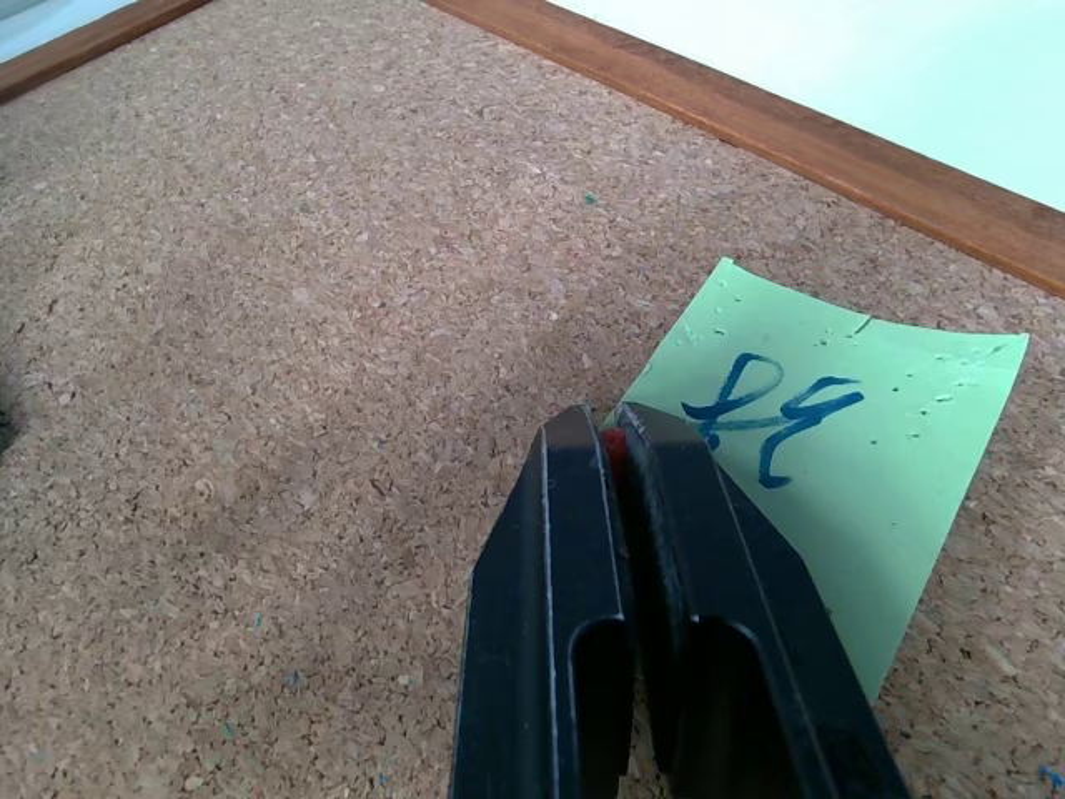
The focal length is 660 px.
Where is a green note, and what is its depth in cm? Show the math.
Pixel: (852, 420)
Edge pixels: (637, 381), (952, 519)
Size in the image = √((952 − 637)² + (519 − 381)²) = 344 px
Physical size ≈ 5.0 cm
Depth = focal length × physical size ÷ size in the image = 660 × 5.0 ÷ 344 = 9.6 cm
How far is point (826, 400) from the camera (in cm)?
10.5
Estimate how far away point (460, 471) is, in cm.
10.6
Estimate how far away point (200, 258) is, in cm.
14.2
